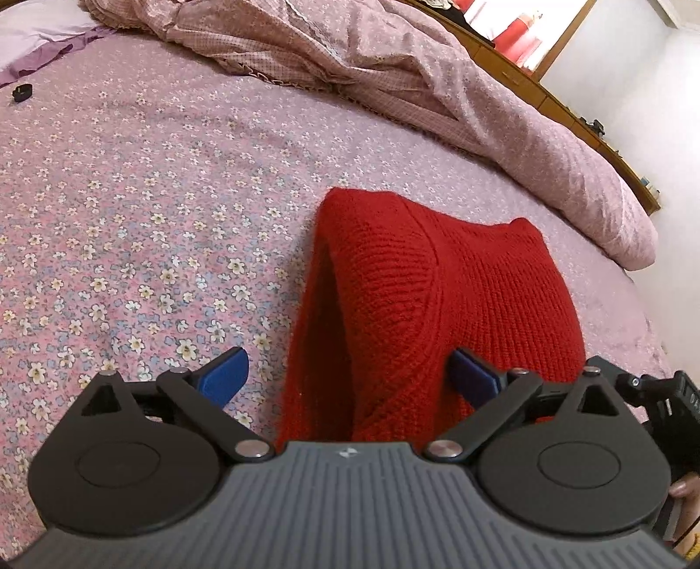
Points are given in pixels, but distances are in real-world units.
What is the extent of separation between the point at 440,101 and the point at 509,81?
192.5 cm

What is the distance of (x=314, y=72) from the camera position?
0.460m

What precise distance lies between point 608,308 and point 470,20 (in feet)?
7.764

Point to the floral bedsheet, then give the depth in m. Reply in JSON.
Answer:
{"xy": [131, 197], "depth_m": 0.202}

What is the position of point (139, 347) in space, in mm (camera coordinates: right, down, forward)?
(-113, 39, 146)

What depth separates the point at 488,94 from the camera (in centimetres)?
49.0

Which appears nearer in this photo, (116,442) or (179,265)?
(116,442)

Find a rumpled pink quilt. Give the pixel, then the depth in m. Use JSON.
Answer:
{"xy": [394, 79], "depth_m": 0.456}

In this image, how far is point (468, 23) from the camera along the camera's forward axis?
1.760 m

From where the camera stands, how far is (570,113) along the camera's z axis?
1.753m

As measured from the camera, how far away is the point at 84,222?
170mm

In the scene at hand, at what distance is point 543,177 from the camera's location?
0.577m

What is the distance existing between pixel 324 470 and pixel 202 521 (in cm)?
2.5

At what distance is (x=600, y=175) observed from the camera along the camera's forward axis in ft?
2.093

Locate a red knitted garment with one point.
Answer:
(438, 307)

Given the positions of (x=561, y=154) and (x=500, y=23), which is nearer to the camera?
(x=561, y=154)

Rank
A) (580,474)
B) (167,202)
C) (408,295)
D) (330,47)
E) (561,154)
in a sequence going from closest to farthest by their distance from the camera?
(580,474)
(408,295)
(167,202)
(330,47)
(561,154)

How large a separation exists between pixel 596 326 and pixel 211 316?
53.1 centimetres

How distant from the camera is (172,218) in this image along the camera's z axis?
0.683 feet

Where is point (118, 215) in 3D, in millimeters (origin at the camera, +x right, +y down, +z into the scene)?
(-164, -42, 187)
